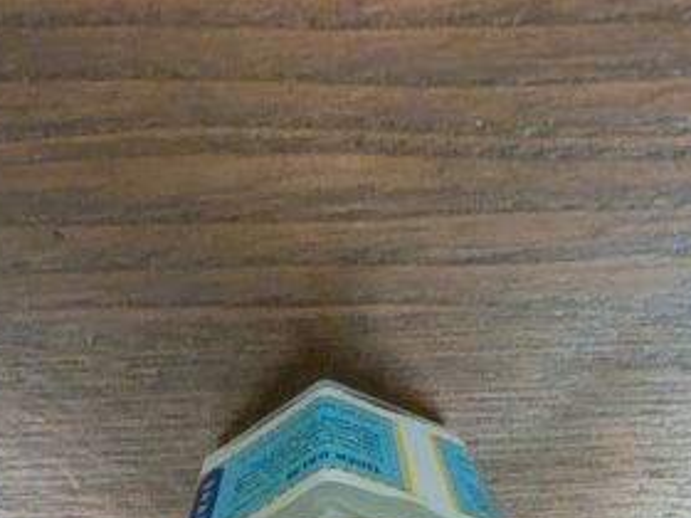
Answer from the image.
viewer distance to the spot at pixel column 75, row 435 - 125mm
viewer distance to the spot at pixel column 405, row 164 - 118mm
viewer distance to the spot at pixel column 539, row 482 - 128mm
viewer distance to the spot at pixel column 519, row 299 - 122mm
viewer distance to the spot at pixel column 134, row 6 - 113mm
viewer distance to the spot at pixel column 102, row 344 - 122mm
